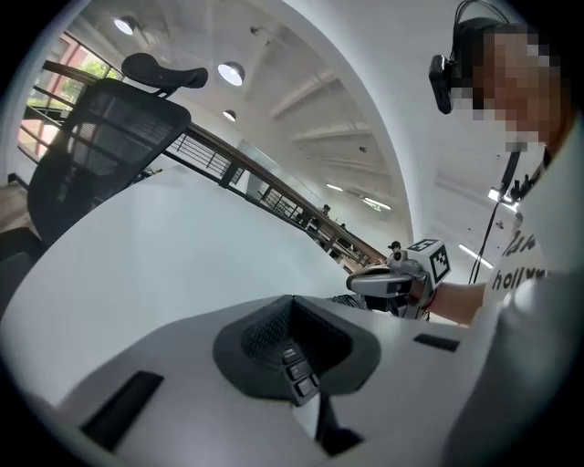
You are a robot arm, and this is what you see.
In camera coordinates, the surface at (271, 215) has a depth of 90.1 centimetres.
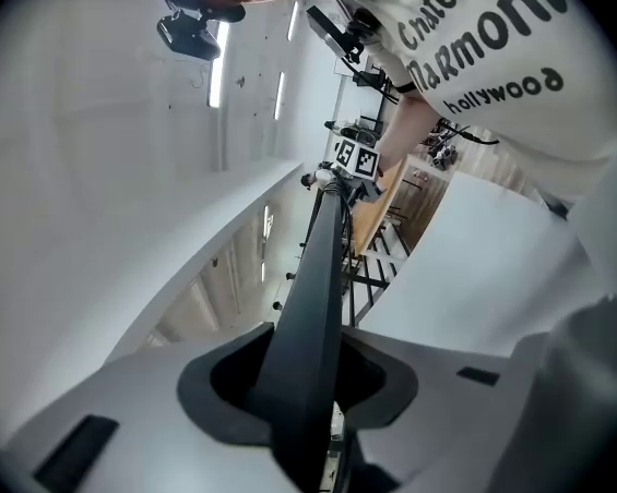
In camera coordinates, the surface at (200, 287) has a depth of 315.1 centimetres.
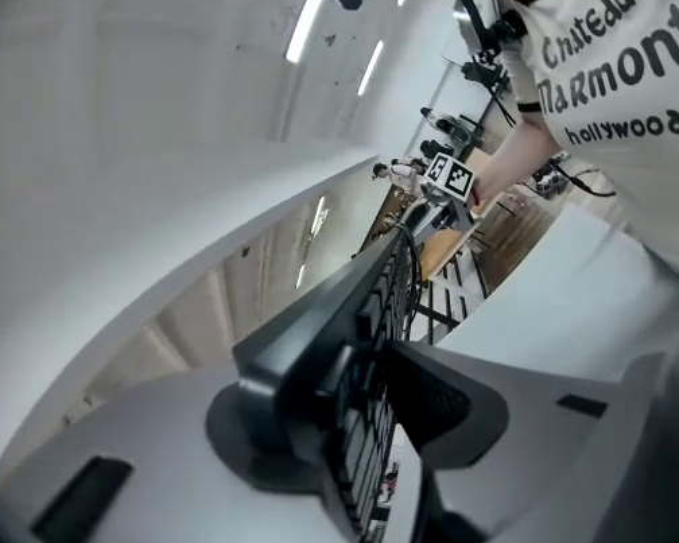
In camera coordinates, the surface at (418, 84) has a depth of 271.3 centimetres.
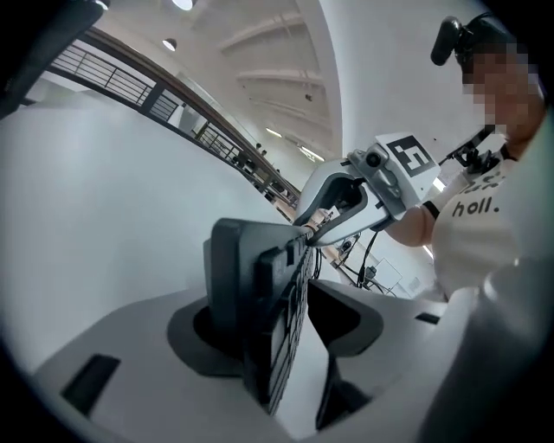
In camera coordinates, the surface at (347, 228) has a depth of 12.0 centimetres.
